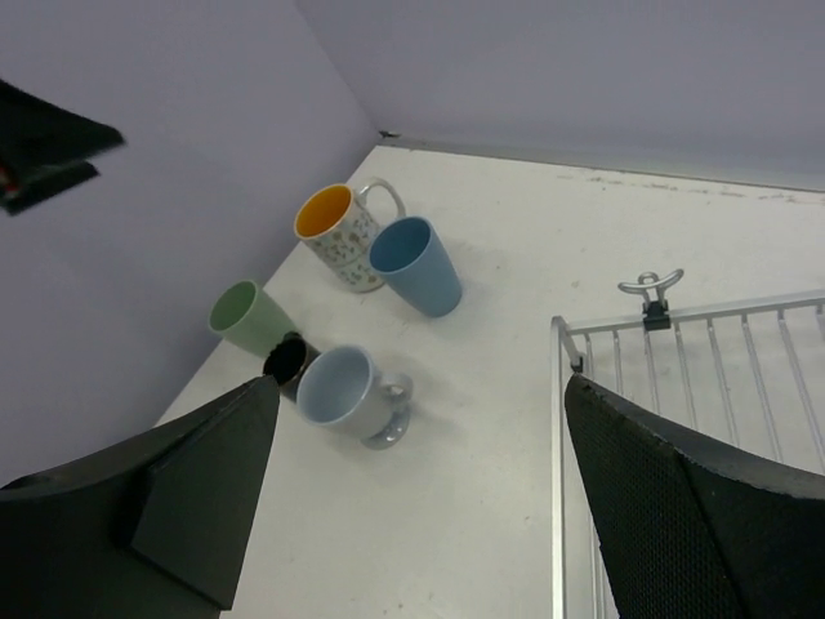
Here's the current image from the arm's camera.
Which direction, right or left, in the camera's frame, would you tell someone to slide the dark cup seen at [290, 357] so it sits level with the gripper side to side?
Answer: Right
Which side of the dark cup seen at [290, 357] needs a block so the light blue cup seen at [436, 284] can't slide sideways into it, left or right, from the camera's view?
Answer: Right
